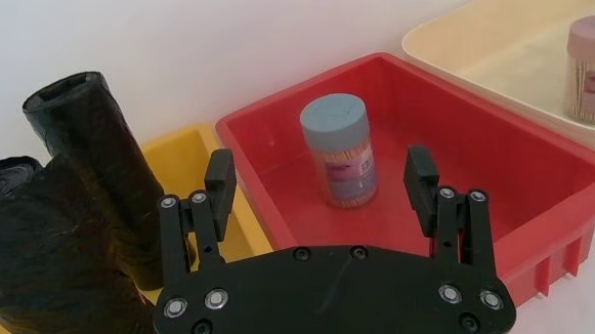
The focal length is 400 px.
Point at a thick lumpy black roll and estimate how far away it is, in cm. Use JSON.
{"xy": [74, 114], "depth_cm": 22.7}
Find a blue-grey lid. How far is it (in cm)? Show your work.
Pixel: (333, 120)
Endpoints: (302, 129), (366, 116)
Size in the image = sqrt((366 - 302)^2 + (129 - 116)^2) = 65 px
True size ≈ 4.8 cm
Depth = focal length * true size / size in the image = 400 * 4.8 / 65 = 29.5 cm
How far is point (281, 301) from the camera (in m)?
0.103
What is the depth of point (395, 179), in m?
0.348
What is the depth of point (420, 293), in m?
0.103
